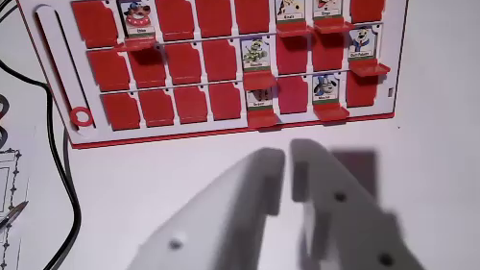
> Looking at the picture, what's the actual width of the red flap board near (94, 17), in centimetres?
3.0 cm
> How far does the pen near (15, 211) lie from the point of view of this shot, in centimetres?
30.4 cm
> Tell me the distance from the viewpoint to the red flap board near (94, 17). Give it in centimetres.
26.6 cm
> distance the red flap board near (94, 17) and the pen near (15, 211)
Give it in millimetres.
192 mm
